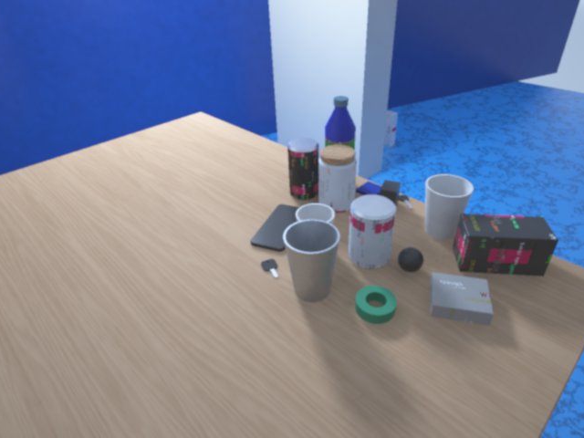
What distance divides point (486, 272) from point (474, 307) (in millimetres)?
118

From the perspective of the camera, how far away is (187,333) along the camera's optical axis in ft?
1.972

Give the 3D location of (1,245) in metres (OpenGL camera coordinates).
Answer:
(-0.560, -0.050, -0.802)

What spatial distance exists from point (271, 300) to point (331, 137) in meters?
0.377

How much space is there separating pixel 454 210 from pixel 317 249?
25.9 cm

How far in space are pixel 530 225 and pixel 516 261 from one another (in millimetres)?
62

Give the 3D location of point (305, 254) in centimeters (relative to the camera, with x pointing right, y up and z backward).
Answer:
(1.9, -4.9, -57.0)

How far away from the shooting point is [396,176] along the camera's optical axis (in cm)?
284.0

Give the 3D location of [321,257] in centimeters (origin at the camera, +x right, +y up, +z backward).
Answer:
(4.3, -5.5, -57.6)

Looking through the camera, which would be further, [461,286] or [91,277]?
[91,277]

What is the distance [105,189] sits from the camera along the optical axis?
0.966m

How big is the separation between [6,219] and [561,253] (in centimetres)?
236.8

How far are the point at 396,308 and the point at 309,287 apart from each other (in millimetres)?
138

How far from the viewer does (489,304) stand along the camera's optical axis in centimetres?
58.6

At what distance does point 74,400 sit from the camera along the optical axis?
522mm

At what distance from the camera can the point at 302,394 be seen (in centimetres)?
51.1

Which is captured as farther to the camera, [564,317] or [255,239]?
[255,239]

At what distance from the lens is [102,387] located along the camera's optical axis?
0.535 metres

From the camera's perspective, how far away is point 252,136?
1.191m

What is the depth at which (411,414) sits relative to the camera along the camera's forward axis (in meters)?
0.482
